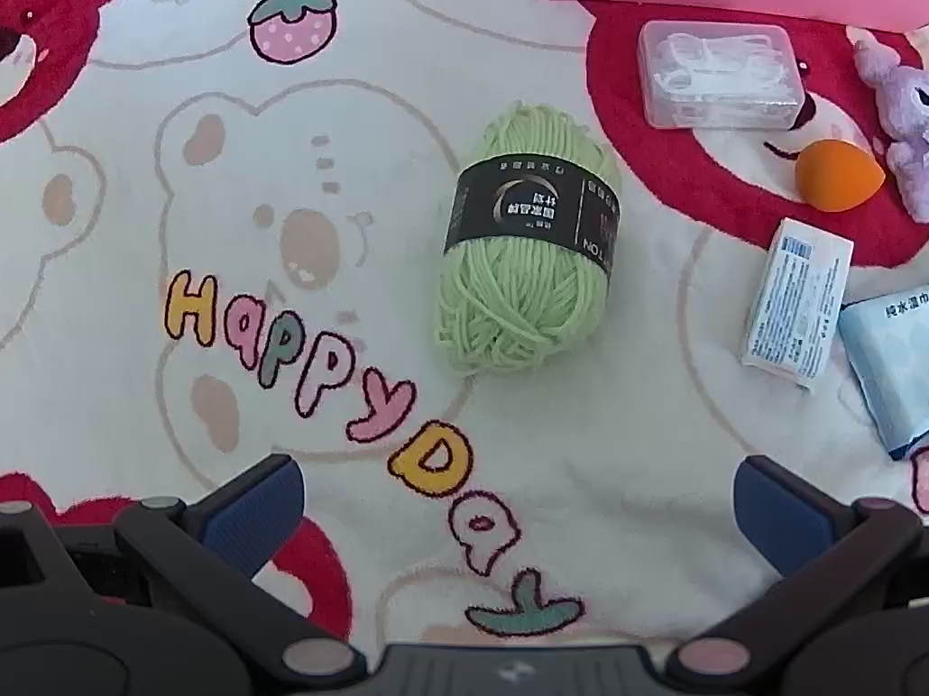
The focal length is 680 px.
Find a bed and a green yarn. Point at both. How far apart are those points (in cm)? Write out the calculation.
Bed: at (100, 307), depth ≈ 30.4 cm
Green yarn: at (528, 249), depth ≈ 25.3 cm
Offset across the image ≈ 22.1 cm
Depth offset = 30.4 - 25.3 = 5.1 cm
Total distance = √(offset across the image² + depth offset²) = √(22.1² + 5.1²) = 22.7 cm
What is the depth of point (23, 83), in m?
0.36
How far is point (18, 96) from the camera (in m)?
0.35
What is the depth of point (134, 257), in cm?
31.6
